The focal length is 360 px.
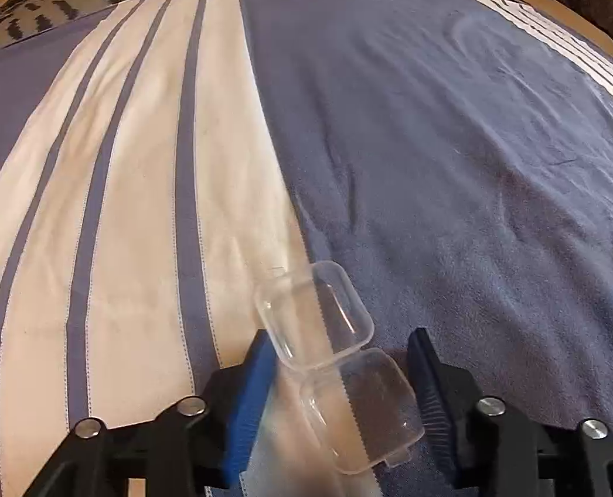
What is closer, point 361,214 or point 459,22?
point 361,214

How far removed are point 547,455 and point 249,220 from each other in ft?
0.443

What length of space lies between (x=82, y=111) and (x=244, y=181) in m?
0.167

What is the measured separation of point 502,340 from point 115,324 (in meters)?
0.148

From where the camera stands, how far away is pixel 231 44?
0.883 ft

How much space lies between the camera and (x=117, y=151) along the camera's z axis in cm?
18.6

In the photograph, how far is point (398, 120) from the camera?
20.0 cm

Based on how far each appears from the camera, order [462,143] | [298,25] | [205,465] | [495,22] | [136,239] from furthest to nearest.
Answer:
[495,22] → [298,25] → [462,143] → [136,239] → [205,465]

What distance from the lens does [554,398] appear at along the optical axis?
102 mm

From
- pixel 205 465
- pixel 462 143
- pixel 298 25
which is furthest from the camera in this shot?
pixel 298 25

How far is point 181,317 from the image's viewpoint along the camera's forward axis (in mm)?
126

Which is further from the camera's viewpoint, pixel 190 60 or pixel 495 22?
pixel 495 22

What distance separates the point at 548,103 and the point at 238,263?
0.300 m

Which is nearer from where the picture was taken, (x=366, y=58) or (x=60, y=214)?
(x=60, y=214)

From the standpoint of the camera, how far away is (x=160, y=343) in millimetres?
120

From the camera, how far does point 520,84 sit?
0.879 ft

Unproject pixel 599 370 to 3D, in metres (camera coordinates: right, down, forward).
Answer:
(0.118, 0.051, 0.105)

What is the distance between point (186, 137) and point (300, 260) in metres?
0.105

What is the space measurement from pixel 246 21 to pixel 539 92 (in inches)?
11.59

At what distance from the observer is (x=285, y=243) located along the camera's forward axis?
0.477 feet

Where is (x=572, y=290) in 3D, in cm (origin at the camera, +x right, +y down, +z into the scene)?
(11.9, 1.9, 13.0)

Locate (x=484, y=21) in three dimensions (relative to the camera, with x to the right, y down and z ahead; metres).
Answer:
(0.250, -0.334, 0.401)

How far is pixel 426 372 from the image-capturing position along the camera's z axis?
0.091 metres
